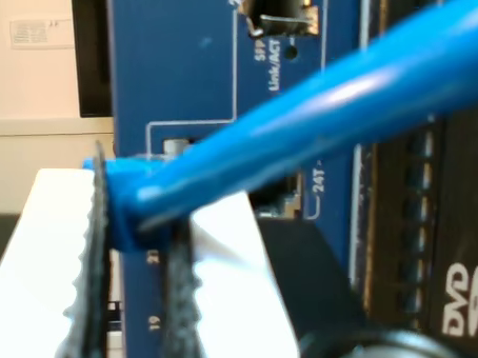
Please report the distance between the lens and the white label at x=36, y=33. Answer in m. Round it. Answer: It's 2.30 meters away.
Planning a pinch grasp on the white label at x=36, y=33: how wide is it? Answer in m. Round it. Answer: I'd say 0.10 meters.
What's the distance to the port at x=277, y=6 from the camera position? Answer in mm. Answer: I'd say 113 millimeters.
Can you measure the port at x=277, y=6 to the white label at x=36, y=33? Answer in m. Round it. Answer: That's roughly 2.29 meters.
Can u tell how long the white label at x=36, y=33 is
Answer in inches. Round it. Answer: 9 inches, roughly.
